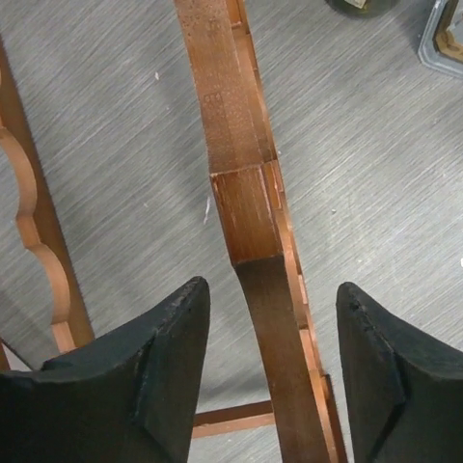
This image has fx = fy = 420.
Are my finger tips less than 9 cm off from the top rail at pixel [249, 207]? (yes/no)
yes
